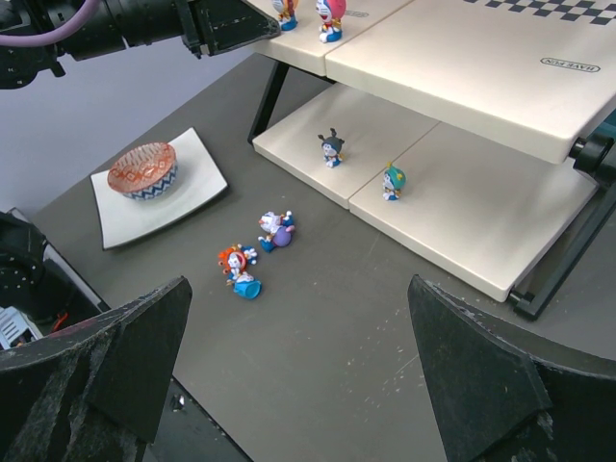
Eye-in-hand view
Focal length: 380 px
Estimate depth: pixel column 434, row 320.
0.121 m or so.

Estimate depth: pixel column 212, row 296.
0.501 m or so.

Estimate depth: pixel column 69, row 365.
0.073 m or so.

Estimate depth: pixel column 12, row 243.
0.437 m or so.

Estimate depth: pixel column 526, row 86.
0.280 m or so.

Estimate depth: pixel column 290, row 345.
0.437 m or so.

